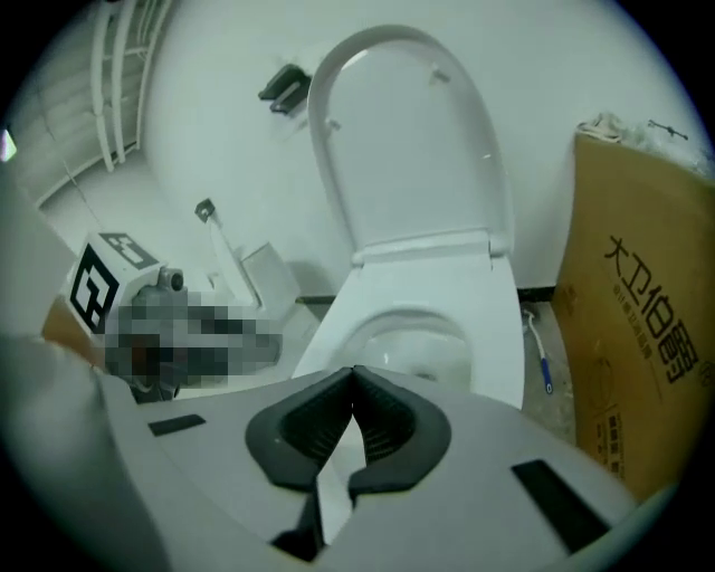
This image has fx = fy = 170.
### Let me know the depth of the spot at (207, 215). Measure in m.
1.002

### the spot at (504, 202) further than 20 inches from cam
Nope

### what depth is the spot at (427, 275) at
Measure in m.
0.311

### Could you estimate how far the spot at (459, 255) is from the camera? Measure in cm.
30.3

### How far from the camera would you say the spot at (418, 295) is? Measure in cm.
28.9

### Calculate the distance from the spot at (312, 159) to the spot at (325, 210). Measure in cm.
21.5

